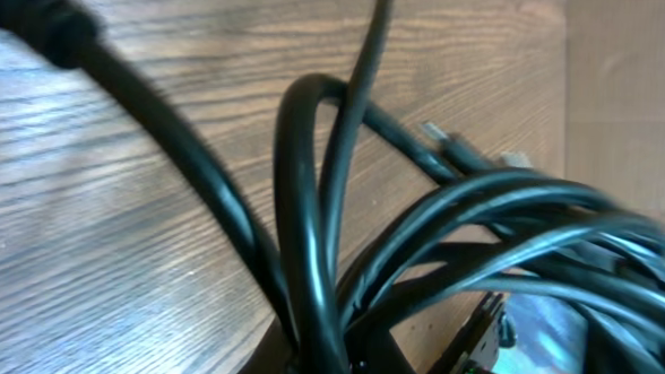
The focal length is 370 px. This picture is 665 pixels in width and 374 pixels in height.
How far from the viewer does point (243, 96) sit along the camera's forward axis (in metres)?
0.206

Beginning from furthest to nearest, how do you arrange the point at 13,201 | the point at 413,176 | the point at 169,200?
the point at 413,176
the point at 169,200
the point at 13,201

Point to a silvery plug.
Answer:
[437, 135]

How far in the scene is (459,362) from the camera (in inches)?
15.96

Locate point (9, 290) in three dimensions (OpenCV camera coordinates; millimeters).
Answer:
(-125, 40, 142)

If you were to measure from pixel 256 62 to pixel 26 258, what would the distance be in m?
0.142

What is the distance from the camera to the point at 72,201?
0.154m

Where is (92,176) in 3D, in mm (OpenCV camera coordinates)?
(-103, -4, 158)

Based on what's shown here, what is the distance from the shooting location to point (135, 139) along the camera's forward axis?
168 mm

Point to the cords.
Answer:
(311,216)

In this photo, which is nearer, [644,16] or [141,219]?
[141,219]

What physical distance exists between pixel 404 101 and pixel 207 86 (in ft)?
0.598

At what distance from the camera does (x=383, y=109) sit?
298mm

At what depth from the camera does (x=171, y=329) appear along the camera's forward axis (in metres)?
0.190

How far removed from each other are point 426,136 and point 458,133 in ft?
0.216

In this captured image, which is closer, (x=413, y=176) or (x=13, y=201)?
(x=13, y=201)

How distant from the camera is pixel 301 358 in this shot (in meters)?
0.065

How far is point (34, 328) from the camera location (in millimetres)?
149

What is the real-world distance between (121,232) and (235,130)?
0.252 ft
